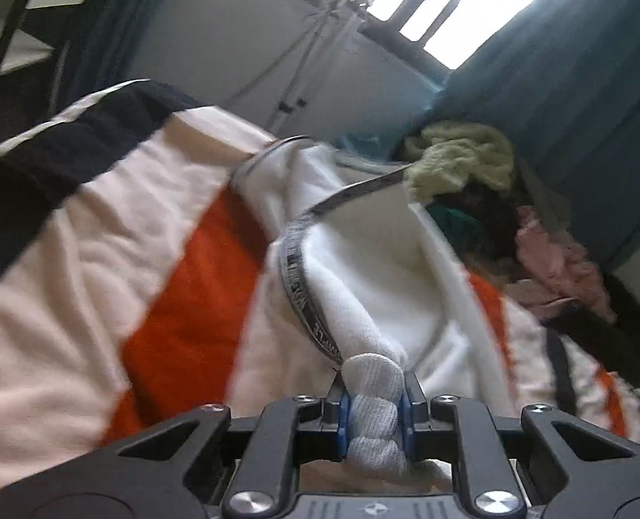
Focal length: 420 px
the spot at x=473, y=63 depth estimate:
152.1 cm
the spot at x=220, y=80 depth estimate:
166.3 cm
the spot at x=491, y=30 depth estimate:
161.5 cm
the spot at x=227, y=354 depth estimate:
30.9 cm
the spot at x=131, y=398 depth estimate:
24.3 cm
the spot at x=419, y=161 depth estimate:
148.5 cm
